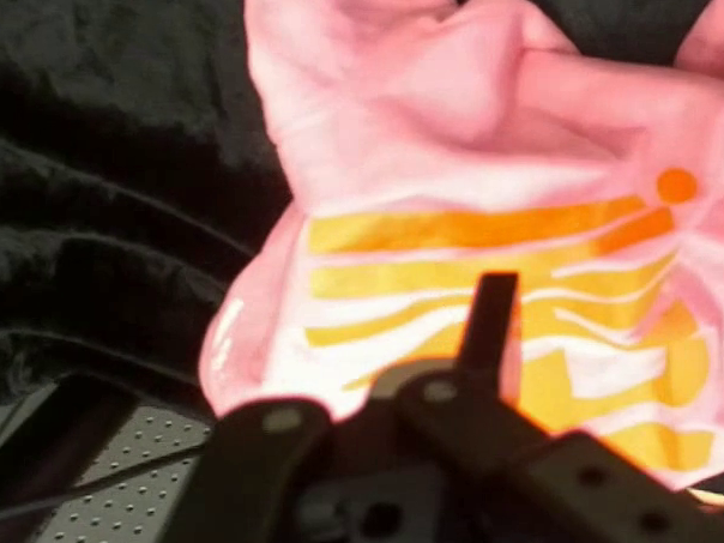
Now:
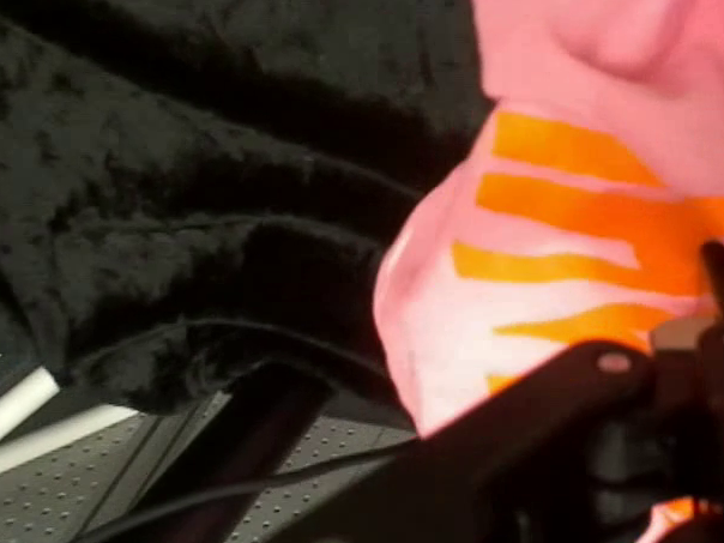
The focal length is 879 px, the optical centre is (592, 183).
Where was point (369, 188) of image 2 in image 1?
[167, 217]
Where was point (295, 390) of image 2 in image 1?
[99, 400]
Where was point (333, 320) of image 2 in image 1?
[139, 330]
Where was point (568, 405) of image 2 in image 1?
on the gripper
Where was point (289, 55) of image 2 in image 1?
[83, 82]
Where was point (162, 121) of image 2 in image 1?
out of view
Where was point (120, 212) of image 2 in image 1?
out of view
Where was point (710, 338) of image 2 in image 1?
on the gripper
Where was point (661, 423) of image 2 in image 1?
on the gripper
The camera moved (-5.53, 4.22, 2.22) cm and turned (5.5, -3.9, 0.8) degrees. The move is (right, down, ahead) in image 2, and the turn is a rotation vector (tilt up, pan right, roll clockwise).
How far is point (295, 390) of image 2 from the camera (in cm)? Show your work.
Match in image 1: (99, 400)
Lens distortion: small
Corrected for the turn = (99, 400) rotated by (-5.5, 3.9, -0.8) degrees = (166, 489)
Parallax in x = 166 - 295 = -129 px
Pixels from centre = 166 - 592 = -426 px
Depth = (focal length * move right - pixels from centre * move ahead) / parallax = (879 * (-5.53) - (-426) * 2.22) / (-129) = (-4860.87 - (-945.72)) / (-129) = -3915.15 / (-129) = 30.4 cm
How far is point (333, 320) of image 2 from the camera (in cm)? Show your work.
Match in image 1: (139, 330)
Lens distortion: small
Corrected for the turn = (139, 330) rotated by (-5.5, 3.9, -0.8) degrees = (206, 418)
Parallax in x = 206 - 333 = -127 px
Pixels from centre = 206 - 592 = -386 px
Depth = (focal length * move right - pixels from centre * move ahead) / parallax = (879 * (-5.53) - (-386) * 2.22) / (-127) = (-4860.87 - (-856.92)) / (-127) = -4003.95 / (-127) = 31.5 cm
